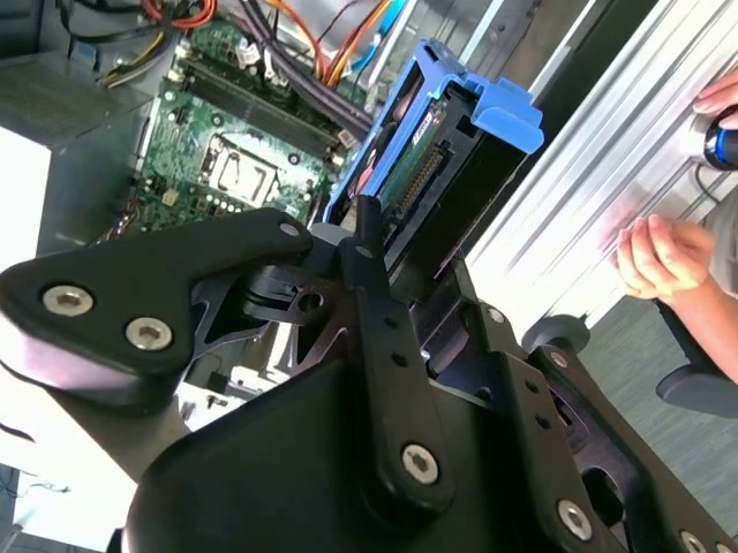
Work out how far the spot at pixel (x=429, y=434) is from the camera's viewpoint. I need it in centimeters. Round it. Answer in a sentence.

The spot at pixel (x=429, y=434) is at a depth of 7 cm.

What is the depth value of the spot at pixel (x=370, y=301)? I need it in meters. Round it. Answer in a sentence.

Looking through the camera, the spot at pixel (x=370, y=301) is about 0.10 m away.

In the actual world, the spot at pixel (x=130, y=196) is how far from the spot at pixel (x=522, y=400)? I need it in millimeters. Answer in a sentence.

From the spot at pixel (x=130, y=196) to the spot at pixel (x=522, y=400) it is 454 mm.

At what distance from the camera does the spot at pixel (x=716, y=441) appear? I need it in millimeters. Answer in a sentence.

The depth of the spot at pixel (x=716, y=441) is 1925 mm.

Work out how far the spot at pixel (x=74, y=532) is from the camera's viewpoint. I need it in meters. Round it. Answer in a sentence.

The camera sees the spot at pixel (x=74, y=532) at a depth of 2.06 m.

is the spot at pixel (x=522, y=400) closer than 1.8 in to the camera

Nope

